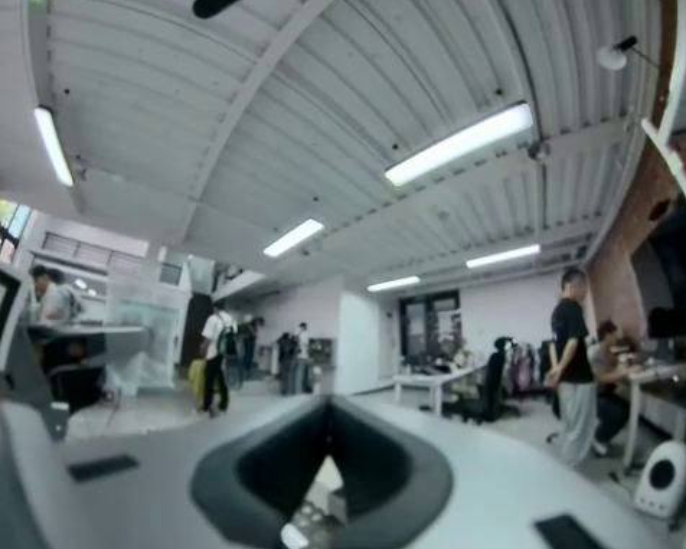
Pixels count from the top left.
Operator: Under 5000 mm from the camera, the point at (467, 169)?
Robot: yes
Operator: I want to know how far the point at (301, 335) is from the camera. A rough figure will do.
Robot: 440 cm
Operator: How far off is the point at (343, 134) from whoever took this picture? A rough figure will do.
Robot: 181 cm
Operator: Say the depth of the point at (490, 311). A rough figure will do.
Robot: 446 cm
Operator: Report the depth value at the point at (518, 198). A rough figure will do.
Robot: 237 cm
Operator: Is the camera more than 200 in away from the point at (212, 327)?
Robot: no
